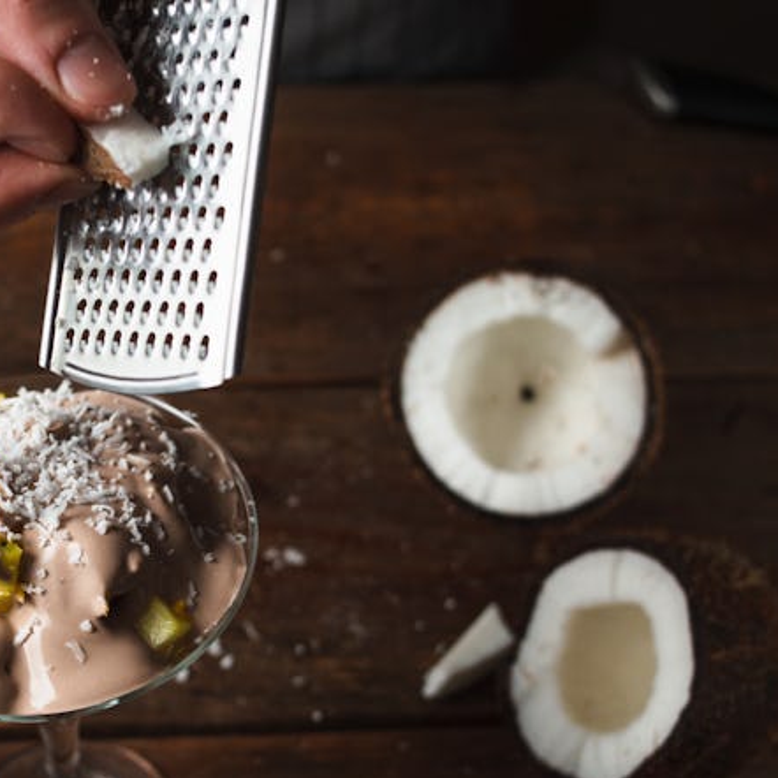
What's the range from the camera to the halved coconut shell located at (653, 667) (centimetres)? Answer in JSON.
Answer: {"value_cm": 66.4}
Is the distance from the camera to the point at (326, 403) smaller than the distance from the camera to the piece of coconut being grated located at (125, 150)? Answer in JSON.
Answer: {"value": false}
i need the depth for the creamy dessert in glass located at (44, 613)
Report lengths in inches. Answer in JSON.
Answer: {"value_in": 22.3}
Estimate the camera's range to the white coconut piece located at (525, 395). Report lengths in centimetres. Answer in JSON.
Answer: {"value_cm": 76.4}
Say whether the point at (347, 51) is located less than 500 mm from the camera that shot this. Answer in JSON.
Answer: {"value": false}
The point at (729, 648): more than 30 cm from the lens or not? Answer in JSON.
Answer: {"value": true}
